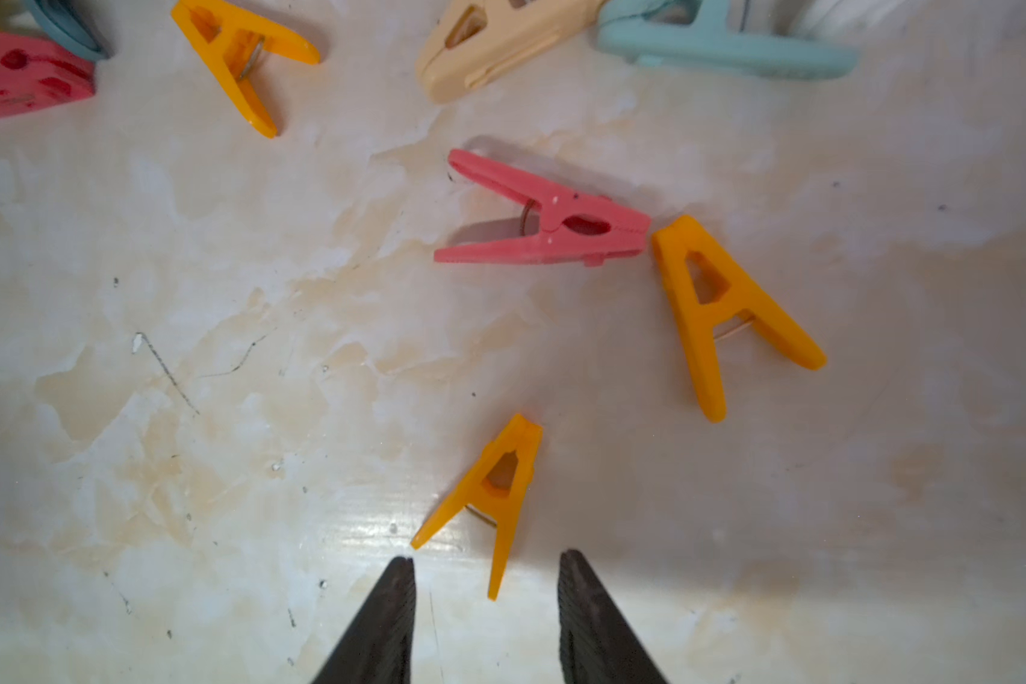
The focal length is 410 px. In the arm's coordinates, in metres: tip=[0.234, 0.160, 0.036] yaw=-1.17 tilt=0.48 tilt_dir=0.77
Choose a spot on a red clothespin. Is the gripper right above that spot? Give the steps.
Red clothespin: at (33, 79)
Spot straight below the gripper: (508, 536)
Offset right in the picture ≈ -0.157 m
Offset up in the picture ≈ 0.134 m
Picture right, in the arm's axes = (cos(yaw), sin(yaw)) = (cos(-1.17), sin(-1.17)) = (0.390, -0.921)
Picture up, in the arm's axes = (-sin(yaw), cos(yaw)) = (0.921, 0.390)
Move = offset right × picture right + offset up × picture up = -0.157 × (0.390, -0.921) + 0.134 × (0.921, 0.390) = (0.062, 0.197) m
Goal = tip + move = (0.234, 0.160) + (0.062, 0.197) = (0.296, 0.357) m
Length of the move = √(0.062² + 0.197²) = 0.207 m
Lined up (within 0.02 m)? 0.207 ≥ 0.02, so no
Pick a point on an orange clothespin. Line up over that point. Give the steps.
Orange clothespin: at (683, 242)
Spot straight below the gripper: (508, 536)
Offset right in the picture ≈ 0.046 m
Offset up in the picture ≈ 0.078 m
Picture right, in the arm's axes = (cos(yaw), sin(yaw)) = (cos(-1.17), sin(-1.17)) = (0.390, -0.921)
Picture up, in the arm's axes = (-sin(yaw), cos(yaw)) = (0.921, 0.390)
Move = offset right × picture right + offset up × picture up = 0.046 × (0.390, -0.921) + 0.078 × (0.921, 0.390) = (0.090, -0.012) m
Goal = tip + move = (0.234, 0.160) + (0.090, -0.012) = (0.324, 0.148) m
Length of the move = √(0.090² + (-0.012)²) = 0.091 m
Lined up before the move (within 0.02 m)? 0.091 ≥ 0.02, so no
